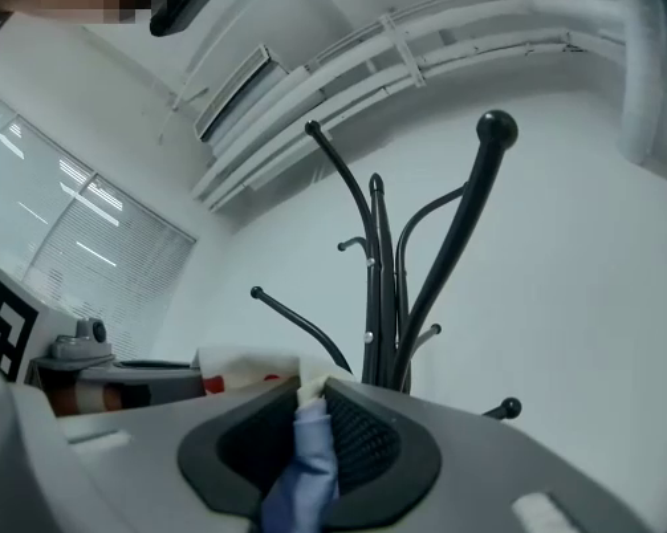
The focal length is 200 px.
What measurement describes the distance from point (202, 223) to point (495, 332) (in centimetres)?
217.2

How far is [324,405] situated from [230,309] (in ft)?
4.30

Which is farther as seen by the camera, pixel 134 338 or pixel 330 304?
pixel 134 338

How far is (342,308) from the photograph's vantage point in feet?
2.39

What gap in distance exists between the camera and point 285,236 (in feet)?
4.12

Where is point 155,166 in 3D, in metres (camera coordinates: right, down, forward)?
(-1.604, -0.960, 1.360)

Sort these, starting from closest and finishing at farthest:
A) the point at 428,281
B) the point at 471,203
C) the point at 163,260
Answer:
the point at 471,203 < the point at 428,281 < the point at 163,260

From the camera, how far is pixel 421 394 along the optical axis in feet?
1.45

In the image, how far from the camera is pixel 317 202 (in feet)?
4.10

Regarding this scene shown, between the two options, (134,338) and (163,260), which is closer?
(134,338)

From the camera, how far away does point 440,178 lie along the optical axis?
2.556 ft

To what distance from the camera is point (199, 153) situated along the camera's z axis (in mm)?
1772

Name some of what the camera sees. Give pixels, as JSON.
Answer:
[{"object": "garment", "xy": [295, 497]}]

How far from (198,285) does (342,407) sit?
185.4cm

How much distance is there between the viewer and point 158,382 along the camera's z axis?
8.5cm

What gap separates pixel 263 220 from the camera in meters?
1.64

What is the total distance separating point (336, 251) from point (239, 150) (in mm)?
1156

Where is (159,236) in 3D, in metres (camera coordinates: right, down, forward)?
(-1.440, -0.275, 1.336)
